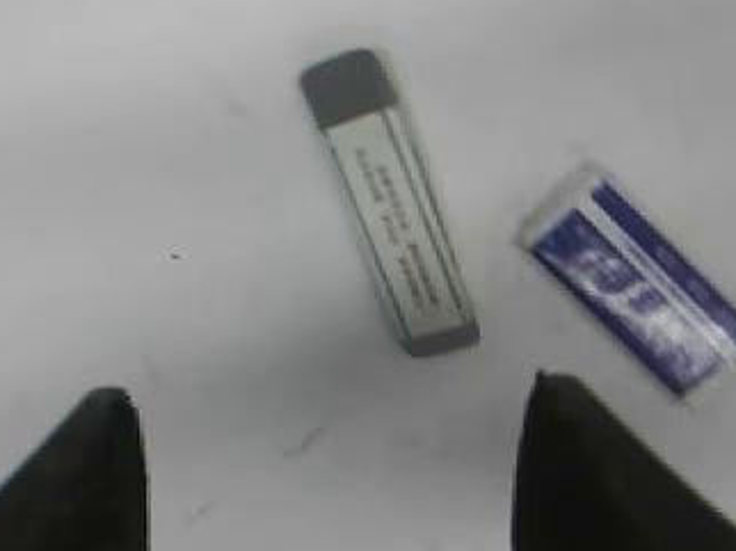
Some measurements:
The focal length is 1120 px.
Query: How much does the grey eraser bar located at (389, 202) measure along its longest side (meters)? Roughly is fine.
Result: 0.06 meters
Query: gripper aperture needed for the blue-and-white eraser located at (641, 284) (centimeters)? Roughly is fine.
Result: 2 centimeters
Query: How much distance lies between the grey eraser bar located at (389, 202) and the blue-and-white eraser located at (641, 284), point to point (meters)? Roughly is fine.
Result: 0.05 meters
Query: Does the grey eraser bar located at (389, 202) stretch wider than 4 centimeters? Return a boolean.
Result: false
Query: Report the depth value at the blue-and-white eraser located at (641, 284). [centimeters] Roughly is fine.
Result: 21 centimeters
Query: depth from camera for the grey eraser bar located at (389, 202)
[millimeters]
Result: 215 millimeters
